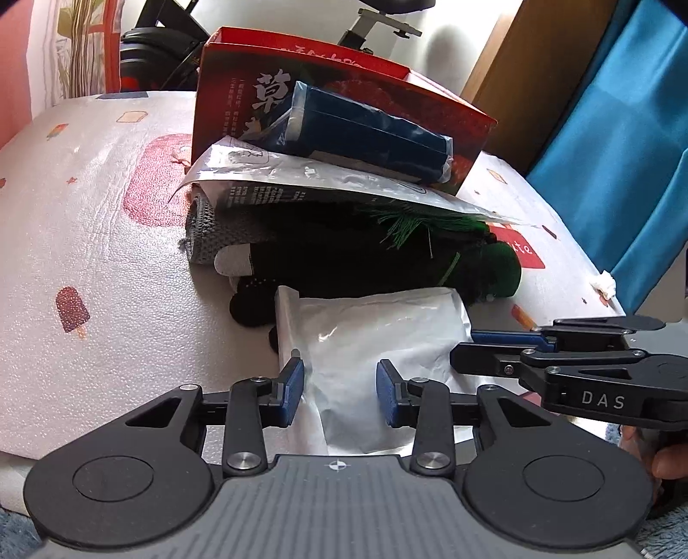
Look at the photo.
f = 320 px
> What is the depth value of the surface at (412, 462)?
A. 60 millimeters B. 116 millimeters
A
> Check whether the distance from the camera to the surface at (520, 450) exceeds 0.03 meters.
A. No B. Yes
B
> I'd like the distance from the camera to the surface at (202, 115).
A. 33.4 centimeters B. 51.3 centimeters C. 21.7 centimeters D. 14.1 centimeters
C
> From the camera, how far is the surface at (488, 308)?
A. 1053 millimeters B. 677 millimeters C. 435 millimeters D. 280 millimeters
D
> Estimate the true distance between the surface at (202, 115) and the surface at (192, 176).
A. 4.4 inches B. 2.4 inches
A
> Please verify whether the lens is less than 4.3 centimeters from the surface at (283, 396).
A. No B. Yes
A
